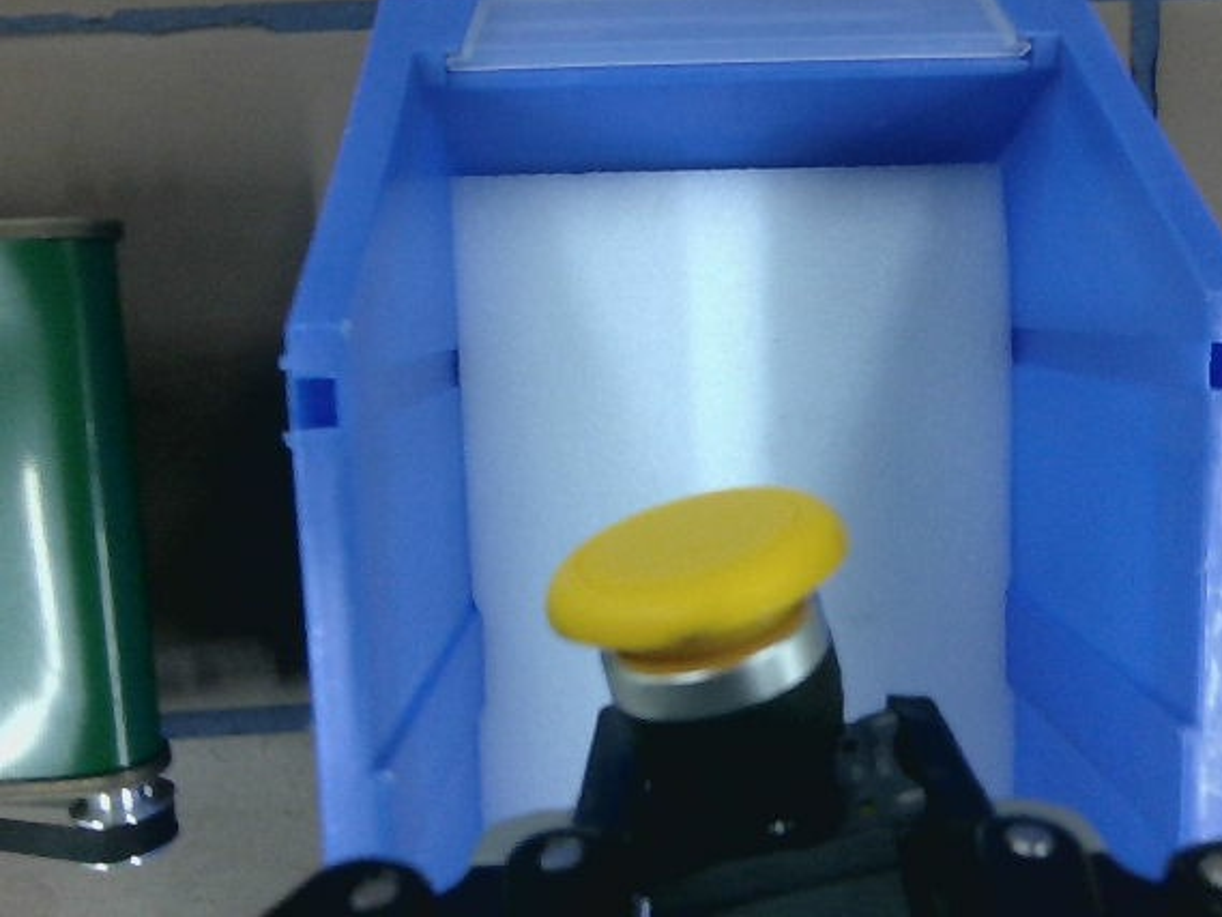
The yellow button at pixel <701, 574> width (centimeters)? 4.4 cm.
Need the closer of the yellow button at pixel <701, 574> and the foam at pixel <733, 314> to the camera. The yellow button.
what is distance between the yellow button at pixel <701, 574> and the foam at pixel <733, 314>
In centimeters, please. 18.2 cm.
